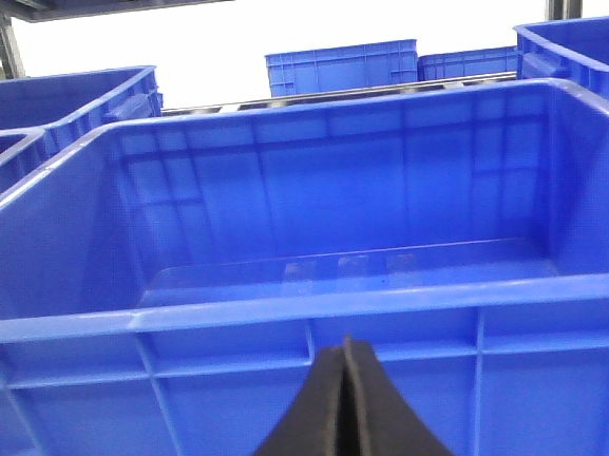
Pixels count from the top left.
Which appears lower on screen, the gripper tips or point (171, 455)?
Point (171, 455)
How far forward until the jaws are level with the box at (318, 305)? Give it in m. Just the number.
0.079
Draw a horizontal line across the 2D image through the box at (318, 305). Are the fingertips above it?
No
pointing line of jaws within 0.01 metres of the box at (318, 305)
No
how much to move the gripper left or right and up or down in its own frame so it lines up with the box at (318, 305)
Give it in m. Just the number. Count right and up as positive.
(-0.009, -0.021)
